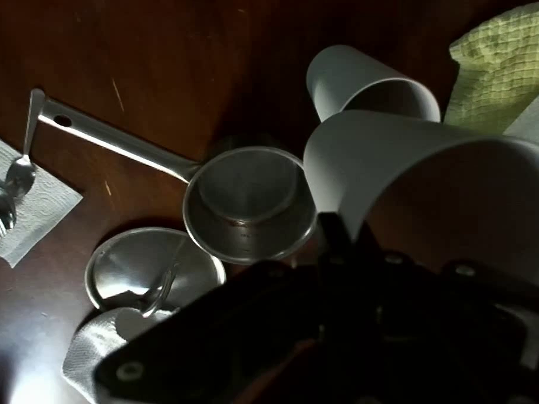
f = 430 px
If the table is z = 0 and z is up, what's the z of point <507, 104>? 0.041 metres
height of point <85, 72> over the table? 0.000 metres
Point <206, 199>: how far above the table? 0.019 metres
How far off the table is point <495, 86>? 0.039 metres
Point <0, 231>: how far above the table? 0.021 metres
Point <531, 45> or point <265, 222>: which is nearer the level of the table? point <265, 222>
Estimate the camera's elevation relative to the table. 0.481 metres
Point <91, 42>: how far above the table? 0.000 metres
